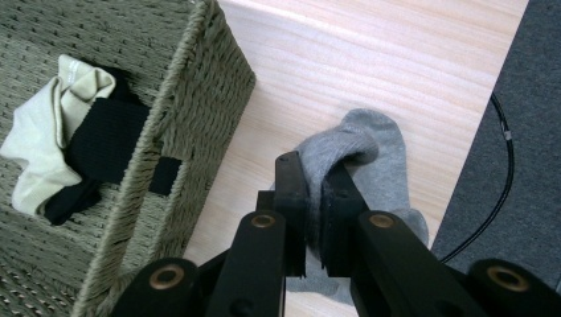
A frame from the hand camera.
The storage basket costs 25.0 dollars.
What is the distance between the camera and the point located at (105, 141) in centimetres? Round it. Number only. 24
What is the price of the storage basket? The storage basket costs 25.0 dollars.
Looking at this photo, what's the depth of the surface at (420, 98) in centimetres? Round it. Number only. 24
Guess how far the cream sock located at (40, 144) is from the lens. In centimetres, please. Round it. Number only. 24
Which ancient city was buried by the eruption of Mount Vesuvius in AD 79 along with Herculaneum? Pompeii was buried by that eruption.
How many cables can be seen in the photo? There is one cable in view.
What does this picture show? A black gripper holds a grey piece of fabric that looks like a sock over a pale wooden surface, beside a woven basket with cream and black fabric items inside.
Report the depth value at the woven basket located at (199, 99). In centimetres, please. Round it. Number only. 18
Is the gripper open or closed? The gripper is closed on a piece of fabric.
